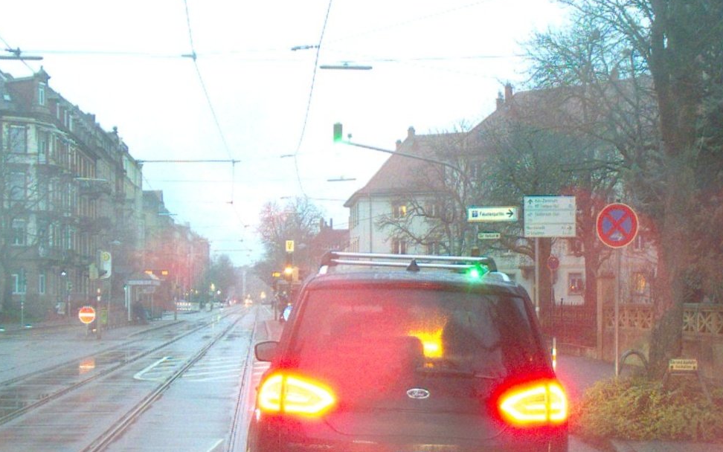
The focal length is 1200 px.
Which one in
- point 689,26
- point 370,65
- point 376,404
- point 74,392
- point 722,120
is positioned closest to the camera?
point 376,404

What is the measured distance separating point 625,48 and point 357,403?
11.6 meters

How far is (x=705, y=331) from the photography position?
2339cm

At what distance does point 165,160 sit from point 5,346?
913 centimetres

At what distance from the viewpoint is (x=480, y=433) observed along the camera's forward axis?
6059 mm

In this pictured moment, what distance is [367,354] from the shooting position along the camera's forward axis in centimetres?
616

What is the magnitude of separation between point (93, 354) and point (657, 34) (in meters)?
35.5

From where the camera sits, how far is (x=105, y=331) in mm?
46667

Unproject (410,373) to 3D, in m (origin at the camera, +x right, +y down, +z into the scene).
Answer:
(0.25, 0.72, 6.14)

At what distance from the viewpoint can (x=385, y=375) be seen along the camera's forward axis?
606 cm

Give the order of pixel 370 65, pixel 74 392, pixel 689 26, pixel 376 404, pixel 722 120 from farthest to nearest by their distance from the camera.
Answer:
pixel 74 392 > pixel 370 65 > pixel 722 120 > pixel 689 26 > pixel 376 404

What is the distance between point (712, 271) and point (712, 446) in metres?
13.8

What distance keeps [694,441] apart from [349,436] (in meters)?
8.47

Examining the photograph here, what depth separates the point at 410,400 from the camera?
6074 mm

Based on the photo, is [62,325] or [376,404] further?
[62,325]

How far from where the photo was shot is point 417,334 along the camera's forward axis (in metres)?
6.18

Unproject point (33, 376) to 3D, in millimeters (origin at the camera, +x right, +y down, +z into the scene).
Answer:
(-12497, 5479, 45752)

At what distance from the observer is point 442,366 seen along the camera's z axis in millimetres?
6180

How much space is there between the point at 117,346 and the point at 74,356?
168cm

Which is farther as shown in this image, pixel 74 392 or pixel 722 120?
pixel 74 392

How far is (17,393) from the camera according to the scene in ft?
149

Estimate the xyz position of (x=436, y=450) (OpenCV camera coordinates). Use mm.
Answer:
(378, 1088, 6046)

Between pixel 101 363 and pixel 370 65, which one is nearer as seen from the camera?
pixel 370 65
